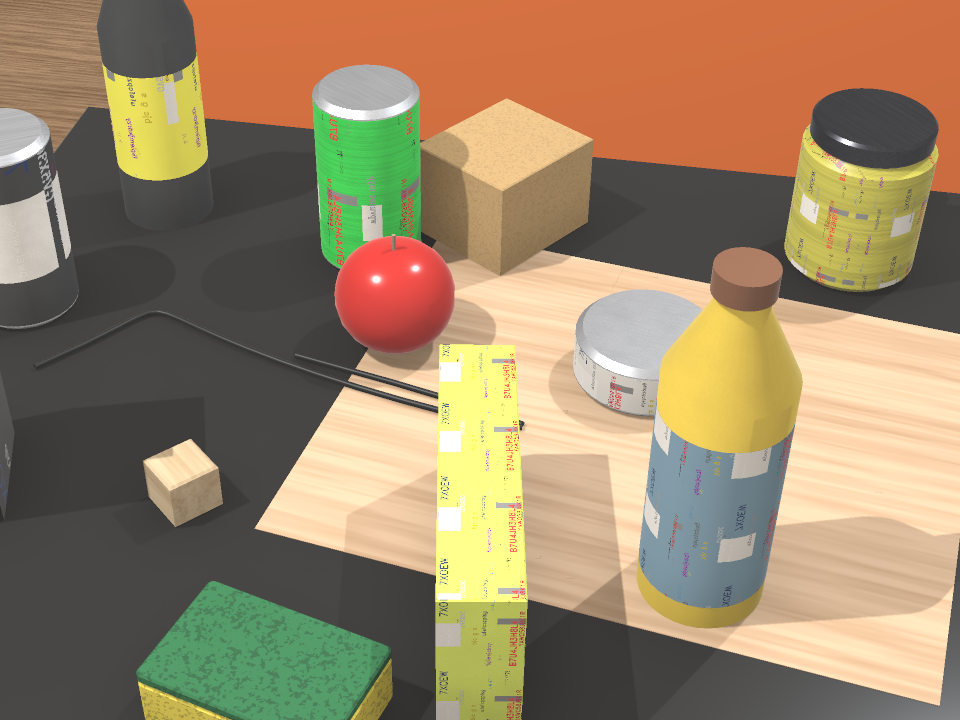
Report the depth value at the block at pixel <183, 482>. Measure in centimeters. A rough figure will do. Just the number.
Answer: 79
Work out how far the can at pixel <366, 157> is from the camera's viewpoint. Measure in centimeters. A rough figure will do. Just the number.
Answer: 93
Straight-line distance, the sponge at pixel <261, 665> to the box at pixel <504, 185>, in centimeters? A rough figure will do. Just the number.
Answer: 38
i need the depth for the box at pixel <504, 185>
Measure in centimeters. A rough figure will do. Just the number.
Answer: 95
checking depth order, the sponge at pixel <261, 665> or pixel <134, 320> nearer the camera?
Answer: sponge at pixel <261, 665>
